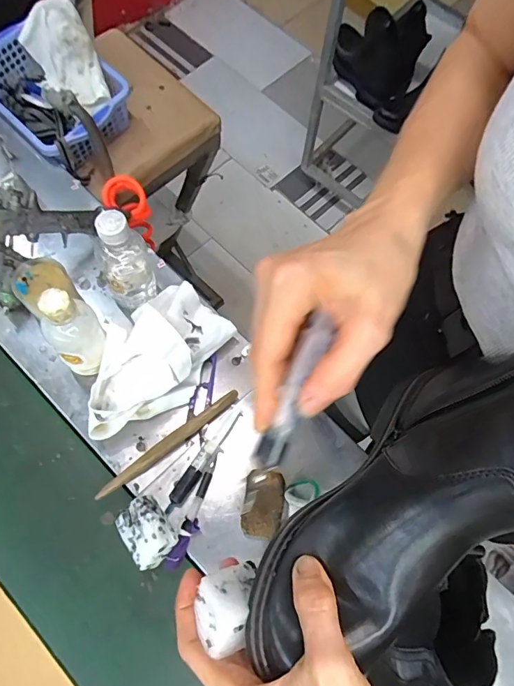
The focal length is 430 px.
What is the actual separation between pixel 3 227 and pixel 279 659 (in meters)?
0.525

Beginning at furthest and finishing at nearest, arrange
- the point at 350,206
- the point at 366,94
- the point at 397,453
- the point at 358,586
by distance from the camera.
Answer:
1. the point at 350,206
2. the point at 366,94
3. the point at 397,453
4. the point at 358,586

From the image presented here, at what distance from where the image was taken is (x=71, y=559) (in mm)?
468

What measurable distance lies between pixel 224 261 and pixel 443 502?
4.776ft

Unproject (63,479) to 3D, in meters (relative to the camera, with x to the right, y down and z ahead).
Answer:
(-0.237, 0.168, 0.503)

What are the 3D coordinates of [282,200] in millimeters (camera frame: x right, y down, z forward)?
(89, -515, 1716)

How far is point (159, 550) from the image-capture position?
1.371 ft

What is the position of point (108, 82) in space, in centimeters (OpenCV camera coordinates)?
(-22.7, -38.6, 70.8)

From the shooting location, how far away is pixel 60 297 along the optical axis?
421 millimetres

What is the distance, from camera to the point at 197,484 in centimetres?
48.0

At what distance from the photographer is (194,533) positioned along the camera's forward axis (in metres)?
0.453

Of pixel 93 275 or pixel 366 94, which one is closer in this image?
pixel 93 275

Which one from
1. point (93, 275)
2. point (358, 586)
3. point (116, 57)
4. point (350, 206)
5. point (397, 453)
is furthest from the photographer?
point (350, 206)

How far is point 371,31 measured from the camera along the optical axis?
1.295 meters

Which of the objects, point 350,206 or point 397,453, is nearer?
point 397,453

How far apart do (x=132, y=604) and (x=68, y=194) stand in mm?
560

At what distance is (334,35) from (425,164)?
1.183 m

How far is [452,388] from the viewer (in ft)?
0.863

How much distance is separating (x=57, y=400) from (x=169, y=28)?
206.0 cm

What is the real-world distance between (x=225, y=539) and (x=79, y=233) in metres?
0.434

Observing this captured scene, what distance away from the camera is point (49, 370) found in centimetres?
52.8

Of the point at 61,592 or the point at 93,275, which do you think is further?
the point at 93,275

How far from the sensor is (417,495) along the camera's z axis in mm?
224
